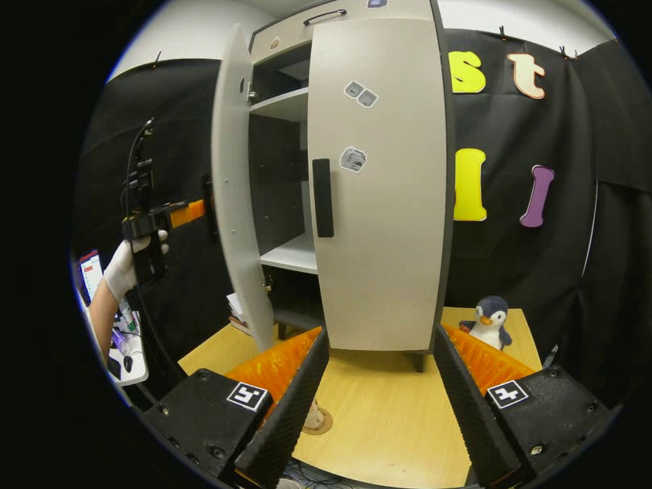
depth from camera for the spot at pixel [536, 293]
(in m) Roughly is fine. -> Roughly 0.75 m.
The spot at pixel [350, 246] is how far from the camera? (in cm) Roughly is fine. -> Roughly 45 cm.
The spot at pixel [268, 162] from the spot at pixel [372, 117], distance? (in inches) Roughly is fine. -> Roughly 16 in.
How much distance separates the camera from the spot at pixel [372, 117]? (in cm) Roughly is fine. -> Roughly 35 cm.
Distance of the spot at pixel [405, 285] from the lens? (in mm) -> Roughly 450 mm.
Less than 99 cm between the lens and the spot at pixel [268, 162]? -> Yes.
